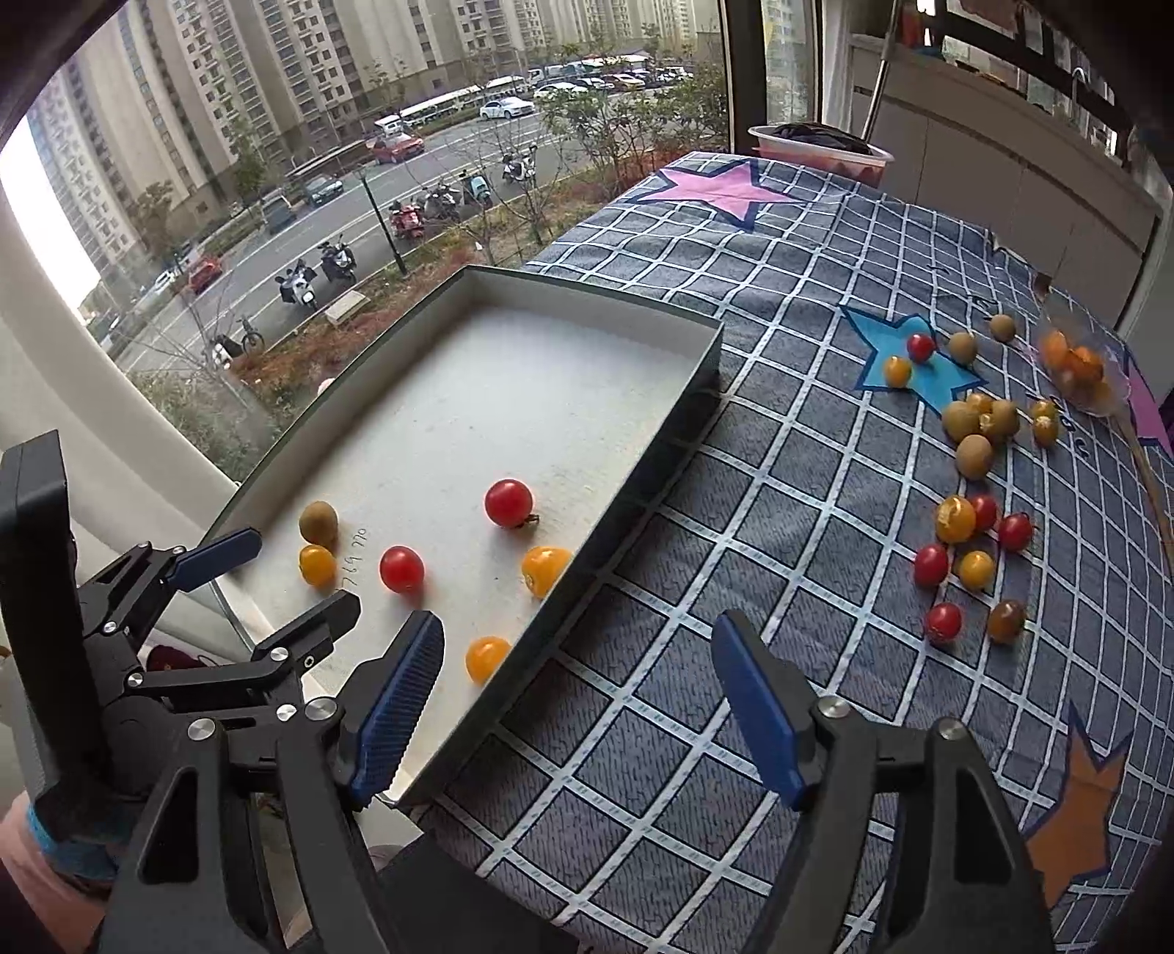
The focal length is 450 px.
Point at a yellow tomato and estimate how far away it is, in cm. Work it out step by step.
Pixel: (544, 564)
Edges: (528, 587), (554, 547)
Size in pixels = sqrt((554 - 528)**2 + (587 - 547)**2) = 48 px
True size ~ 2.0 cm
Depth = focal length * true size / size in pixels = 450 * 2.0 / 48 = 18.8 cm
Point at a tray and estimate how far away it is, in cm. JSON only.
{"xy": [572, 389], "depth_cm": 26.6}
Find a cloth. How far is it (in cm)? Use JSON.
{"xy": [613, 803], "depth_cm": 15.1}
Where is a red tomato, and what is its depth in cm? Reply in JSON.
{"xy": [401, 571], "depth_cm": 19.6}
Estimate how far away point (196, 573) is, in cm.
15.9
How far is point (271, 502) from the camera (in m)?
0.25
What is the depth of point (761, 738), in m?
0.08
